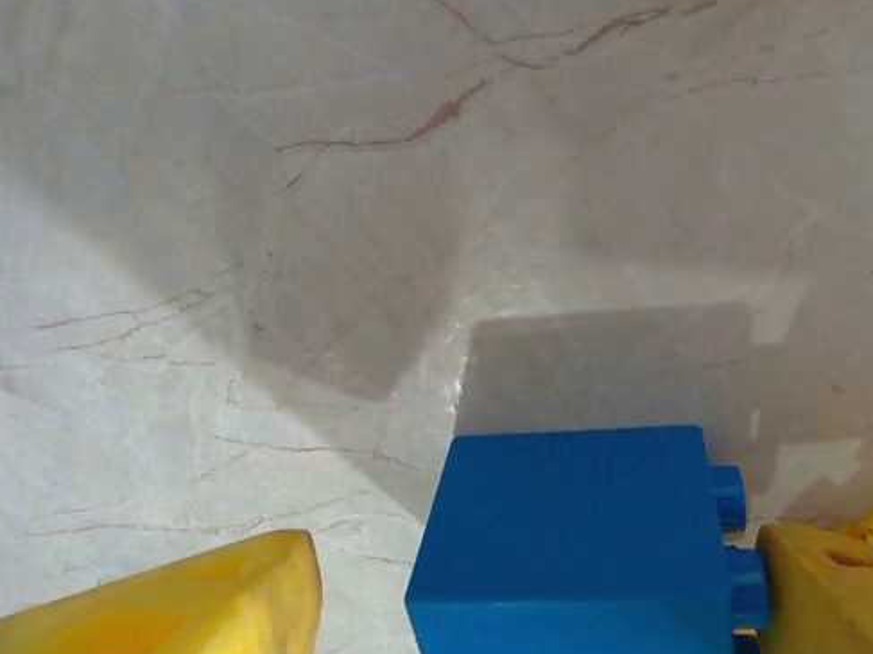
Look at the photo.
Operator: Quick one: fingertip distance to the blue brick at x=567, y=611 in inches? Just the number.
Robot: 0.5
